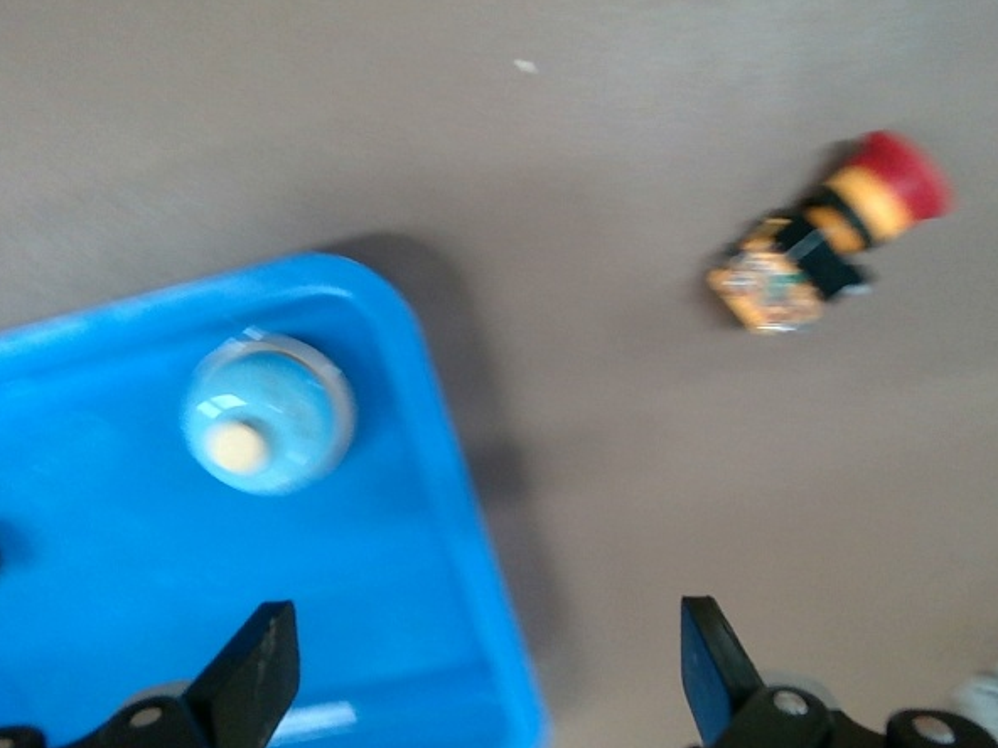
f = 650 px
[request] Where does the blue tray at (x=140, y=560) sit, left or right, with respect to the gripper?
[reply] left
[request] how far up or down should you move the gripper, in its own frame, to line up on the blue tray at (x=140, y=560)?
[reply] down by 4.6 cm
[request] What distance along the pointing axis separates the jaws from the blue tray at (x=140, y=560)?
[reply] 14.1 cm
